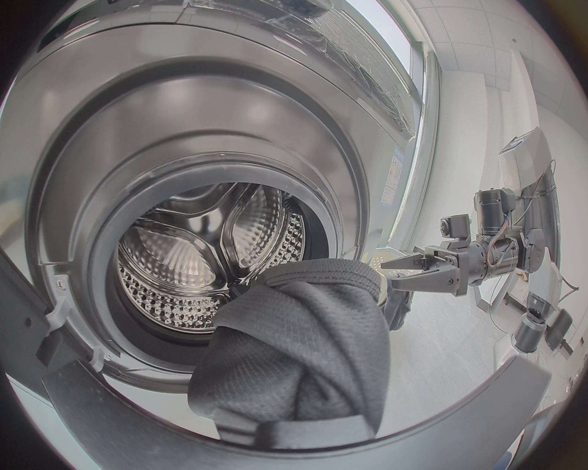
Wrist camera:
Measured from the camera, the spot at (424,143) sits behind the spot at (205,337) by 115.5 cm.
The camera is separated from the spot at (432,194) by 158.5 cm.
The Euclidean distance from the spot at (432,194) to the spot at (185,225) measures 241.2 cm.
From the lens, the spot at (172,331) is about 19.8 cm away.
